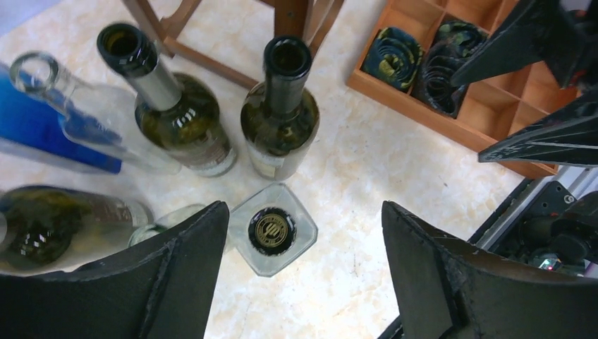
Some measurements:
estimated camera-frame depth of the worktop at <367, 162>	48 centimeters
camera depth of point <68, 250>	25 centimeters
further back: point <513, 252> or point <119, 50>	point <513, 252>
